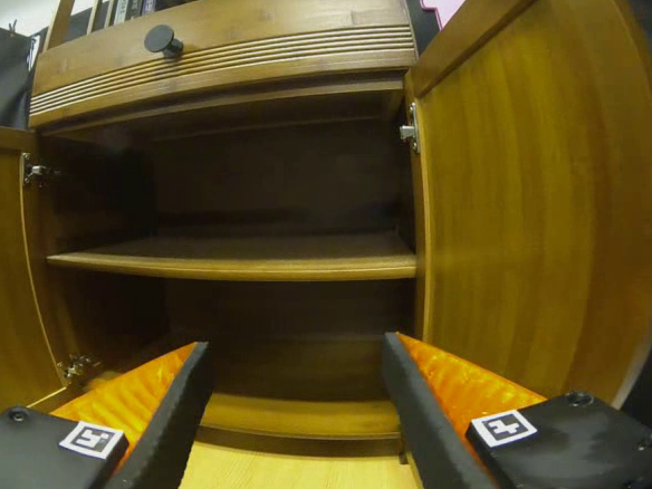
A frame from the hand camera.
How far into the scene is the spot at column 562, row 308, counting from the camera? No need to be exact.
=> It's about 0.13 m away.
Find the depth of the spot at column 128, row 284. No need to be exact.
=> About 0.68 m.
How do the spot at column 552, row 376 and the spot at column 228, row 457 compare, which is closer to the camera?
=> Pretty sure it's the spot at column 552, row 376.
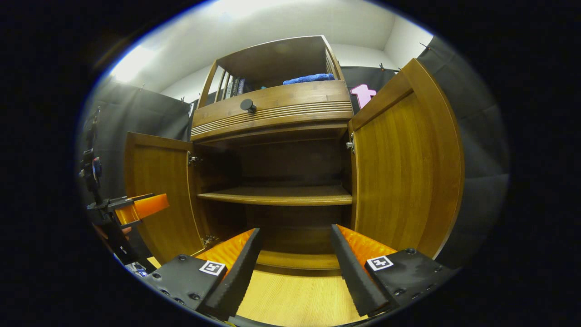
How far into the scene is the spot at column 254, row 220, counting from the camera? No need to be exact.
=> It's about 0.81 m away.
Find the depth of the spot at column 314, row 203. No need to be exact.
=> About 0.37 m.
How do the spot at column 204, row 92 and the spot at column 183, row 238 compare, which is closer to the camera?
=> Pretty sure it's the spot at column 183, row 238.
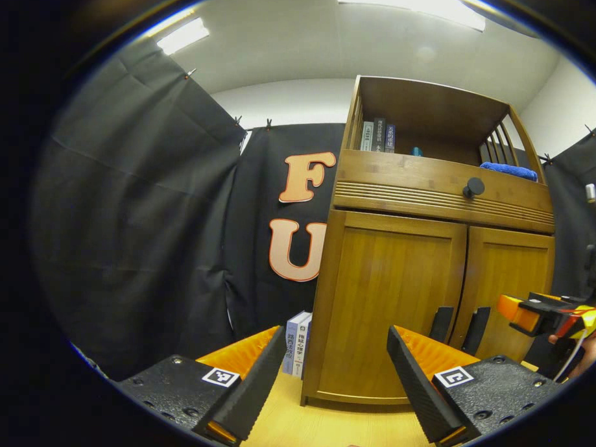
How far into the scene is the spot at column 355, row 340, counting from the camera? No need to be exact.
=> It's about 0.33 m away.
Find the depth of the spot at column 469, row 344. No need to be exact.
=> About 0.23 m.
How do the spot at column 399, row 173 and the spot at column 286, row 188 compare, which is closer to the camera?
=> Pretty sure it's the spot at column 399, row 173.
